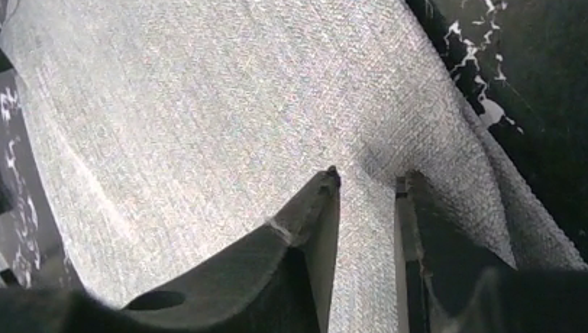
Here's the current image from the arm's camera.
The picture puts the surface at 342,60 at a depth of fifteen centimetres.
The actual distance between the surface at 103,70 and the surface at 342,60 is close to fifteen centimetres.
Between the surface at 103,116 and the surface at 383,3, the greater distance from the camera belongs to the surface at 103,116.
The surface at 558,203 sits twelve centimetres from the camera.
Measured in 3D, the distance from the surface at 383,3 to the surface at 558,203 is six centimetres.
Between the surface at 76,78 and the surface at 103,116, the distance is three centimetres.
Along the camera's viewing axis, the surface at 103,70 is twenty-seven centimetres out.
